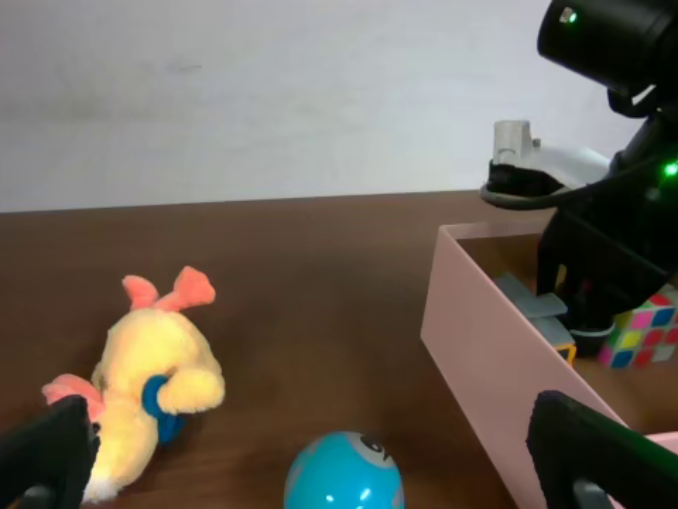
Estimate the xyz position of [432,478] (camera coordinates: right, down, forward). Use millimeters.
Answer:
(56, 133, 274)

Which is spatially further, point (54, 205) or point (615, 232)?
point (54, 205)

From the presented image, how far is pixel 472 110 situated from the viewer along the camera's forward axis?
0.62 metres

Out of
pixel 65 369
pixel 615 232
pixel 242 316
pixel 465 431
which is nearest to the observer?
pixel 615 232

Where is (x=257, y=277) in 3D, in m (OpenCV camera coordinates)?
(-0.081, 0.023, 0.453)

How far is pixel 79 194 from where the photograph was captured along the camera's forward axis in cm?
56.9

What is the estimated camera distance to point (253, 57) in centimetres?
53.7

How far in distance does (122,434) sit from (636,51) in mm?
336

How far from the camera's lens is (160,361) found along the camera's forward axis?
0.892 ft

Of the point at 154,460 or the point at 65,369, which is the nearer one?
the point at 154,460

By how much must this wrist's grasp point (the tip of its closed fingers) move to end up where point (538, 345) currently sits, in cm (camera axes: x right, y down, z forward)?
(10.5, 1.2, 13.8)

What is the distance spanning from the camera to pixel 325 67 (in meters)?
0.56

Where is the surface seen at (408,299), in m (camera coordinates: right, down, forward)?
(0.065, 0.042, 0.432)

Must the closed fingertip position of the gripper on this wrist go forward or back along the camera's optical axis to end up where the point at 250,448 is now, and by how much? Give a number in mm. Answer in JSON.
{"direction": "forward", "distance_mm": 189}

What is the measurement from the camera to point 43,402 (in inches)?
12.06

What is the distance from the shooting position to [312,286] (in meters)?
0.45

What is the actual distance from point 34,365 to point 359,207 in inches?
15.86

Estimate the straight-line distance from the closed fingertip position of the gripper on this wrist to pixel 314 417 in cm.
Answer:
22.6

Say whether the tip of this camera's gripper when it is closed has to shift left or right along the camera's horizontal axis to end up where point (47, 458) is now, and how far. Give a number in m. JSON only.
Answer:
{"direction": "left", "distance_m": 0.045}

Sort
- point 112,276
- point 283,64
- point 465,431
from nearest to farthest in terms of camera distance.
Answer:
point 465,431 → point 112,276 → point 283,64

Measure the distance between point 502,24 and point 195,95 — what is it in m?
0.39

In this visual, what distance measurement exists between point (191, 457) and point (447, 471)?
156 mm

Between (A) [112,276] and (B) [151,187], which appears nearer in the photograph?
(A) [112,276]

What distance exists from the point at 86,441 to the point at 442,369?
292 millimetres

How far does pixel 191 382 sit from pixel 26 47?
0.46m

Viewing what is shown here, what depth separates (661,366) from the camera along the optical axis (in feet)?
1.20

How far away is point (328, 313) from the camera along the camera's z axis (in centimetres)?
40.8
